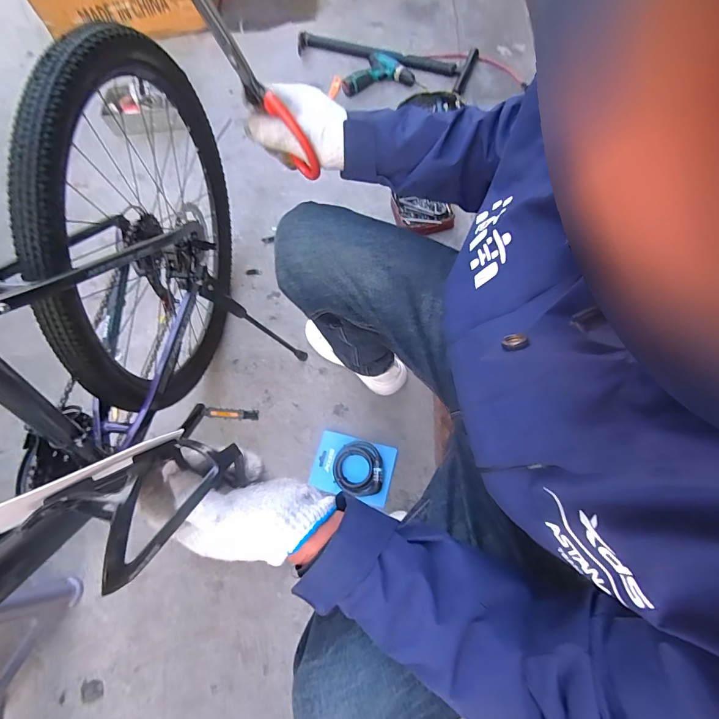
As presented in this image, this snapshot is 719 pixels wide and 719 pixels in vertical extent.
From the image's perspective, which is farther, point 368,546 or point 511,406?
point 368,546

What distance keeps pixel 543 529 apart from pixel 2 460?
1172 mm

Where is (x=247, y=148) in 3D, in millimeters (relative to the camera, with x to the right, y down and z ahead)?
(-357, -672, 1249)

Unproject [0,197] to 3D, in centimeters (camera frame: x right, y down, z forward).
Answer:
(-115.7, -52.3, 126.5)

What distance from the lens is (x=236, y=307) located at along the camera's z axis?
0.839 m

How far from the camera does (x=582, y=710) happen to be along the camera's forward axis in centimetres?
25.2

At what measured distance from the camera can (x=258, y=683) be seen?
0.729 meters

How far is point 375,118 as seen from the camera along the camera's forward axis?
1.460ft

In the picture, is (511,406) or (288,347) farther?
(288,347)

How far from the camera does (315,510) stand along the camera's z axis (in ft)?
1.072

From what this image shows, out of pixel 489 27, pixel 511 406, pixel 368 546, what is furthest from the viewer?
pixel 489 27

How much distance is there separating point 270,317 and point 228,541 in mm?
803

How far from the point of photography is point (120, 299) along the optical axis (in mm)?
699

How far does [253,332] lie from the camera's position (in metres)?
1.037

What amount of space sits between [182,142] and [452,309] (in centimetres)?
75.5

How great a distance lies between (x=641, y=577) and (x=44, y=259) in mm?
624

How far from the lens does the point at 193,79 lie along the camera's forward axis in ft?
4.611

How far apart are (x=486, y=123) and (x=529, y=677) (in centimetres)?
51.3

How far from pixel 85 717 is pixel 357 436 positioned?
0.724m

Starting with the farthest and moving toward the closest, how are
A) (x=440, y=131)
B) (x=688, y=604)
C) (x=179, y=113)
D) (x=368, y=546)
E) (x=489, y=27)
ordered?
1. (x=489, y=27)
2. (x=179, y=113)
3. (x=440, y=131)
4. (x=368, y=546)
5. (x=688, y=604)

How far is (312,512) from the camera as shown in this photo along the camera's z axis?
323mm

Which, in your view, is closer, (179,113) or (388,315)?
(388,315)

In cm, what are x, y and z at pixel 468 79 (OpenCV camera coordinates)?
(33.2, -85.7, 120.1)
